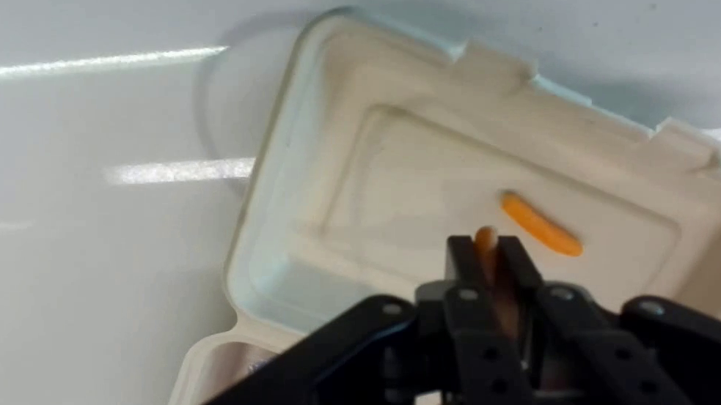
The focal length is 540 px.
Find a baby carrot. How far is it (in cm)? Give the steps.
Location: (534, 223)
Edge pixels: (501, 197), (578, 255)
Span in pixels = sqrt((578 - 501)^2 + (255 - 197)^2) = 96 px
True span ≈ 4.8 cm
Distance from the camera = focal length * true span / span in pixels = 540 * 4.8 / 96 = 27.0 cm
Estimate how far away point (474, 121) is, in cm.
23.7
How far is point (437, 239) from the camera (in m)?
0.263
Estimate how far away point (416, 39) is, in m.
0.219
